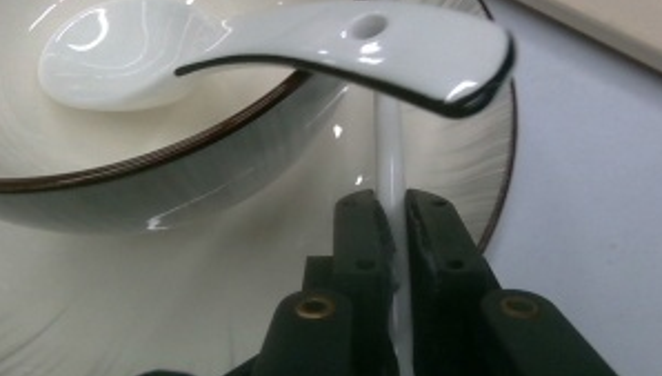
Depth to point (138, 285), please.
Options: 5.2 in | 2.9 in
5.2 in
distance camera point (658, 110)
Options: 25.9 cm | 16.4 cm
16.4 cm
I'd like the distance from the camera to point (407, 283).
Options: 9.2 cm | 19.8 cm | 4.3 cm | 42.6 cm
9.2 cm
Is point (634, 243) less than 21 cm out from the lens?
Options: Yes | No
Yes
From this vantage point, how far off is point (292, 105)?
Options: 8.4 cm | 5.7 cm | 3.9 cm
8.4 cm
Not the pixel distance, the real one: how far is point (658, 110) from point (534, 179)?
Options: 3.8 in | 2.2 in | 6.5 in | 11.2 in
2.2 in
